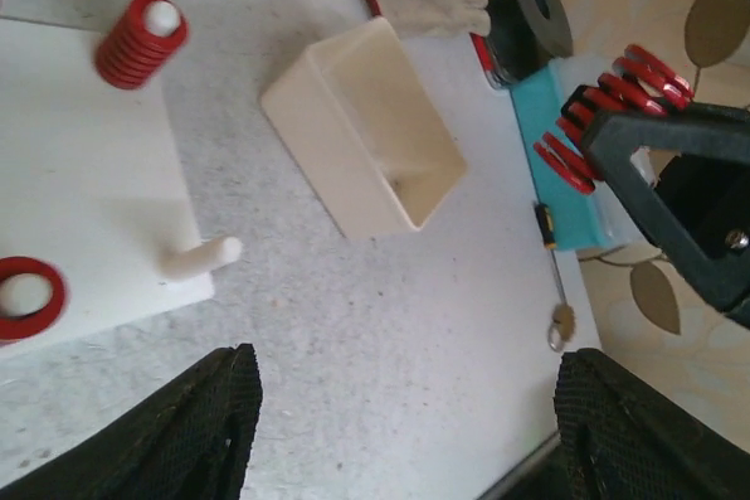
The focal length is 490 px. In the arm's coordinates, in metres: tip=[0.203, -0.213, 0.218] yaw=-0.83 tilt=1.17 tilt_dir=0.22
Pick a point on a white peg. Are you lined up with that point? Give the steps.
White peg: pixel (27, 292)
Spot straight below the gripper: (64, 420)
Offset right in the picture ≈ -0.042 m
Offset up in the picture ≈ 0.036 m
Picture right, in the arm's axes = (cos(yaw), sin(yaw)) = (cos(-0.83), sin(-0.83)) = (0.675, -0.738)
Picture up, in the arm's axes = (-sin(yaw), cos(yaw)) = (0.738, 0.675)
Move = offset right * picture right + offset up * picture up = -0.042 * (0.675, -0.738) + 0.036 * (0.738, 0.675) = (-0.002, 0.055) m
New position = tip + move = (0.203, -0.213) + (-0.002, 0.055) = (0.201, -0.158) m
Length of the move = sqrt((-0.002)^2 + 0.055^2) = 0.055 m
Lined up (within 0.02 m)? 0.055 >= 0.02, so no
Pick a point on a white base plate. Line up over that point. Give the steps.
White base plate: pixel (93, 194)
Spot straight below the gripper: (64, 420)
Offset right in the picture ≈ -0.022 m (measured parallel to the ground, though from here the point appears right of the landing spot)
Offset up in the picture ≈ 0.102 m
Picture right, in the arm's axes = (cos(yaw), sin(yaw)) = (cos(-0.83), sin(-0.83)) = (0.675, -0.738)
Picture up, in the arm's axes = (-sin(yaw), cos(yaw)) = (0.738, 0.675)
Move = offset right * picture right + offset up * picture up = -0.022 * (0.675, -0.738) + 0.102 * (0.738, 0.675) = (0.060, 0.085) m
New position = tip + move = (0.203, -0.213) + (0.060, 0.085) = (0.263, -0.128) m
Length of the move = sqrt(0.060^2 + 0.085^2) = 0.104 m
Lined up before the move (within 0.02 m)? 0.104 >= 0.02, so no
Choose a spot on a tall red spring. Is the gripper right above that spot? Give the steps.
Tall red spring: pixel (130, 53)
Spot straight below the gripper: (64, 420)
Offset right in the picture ≈ -0.034 m (measured parallel to the ground, though from here the point appears right of the landing spot)
Offset up in the picture ≈ 0.166 m
Picture right, in the arm's axes = (cos(yaw), sin(yaw)) = (cos(-0.83), sin(-0.83)) = (0.675, -0.738)
Picture up, in the arm's axes = (-sin(yaw), cos(yaw)) = (0.738, 0.675)
Move = offset right * picture right + offset up * picture up = -0.034 * (0.675, -0.738) + 0.166 * (0.738, 0.675) = (0.100, 0.137) m
New position = tip + move = (0.203, -0.213) + (0.100, 0.137) = (0.303, -0.076) m
Length of the move = sqrt(0.100^2 + 0.137^2) = 0.170 m
Lined up (within 0.02 m)? 0.170 >= 0.02, so no
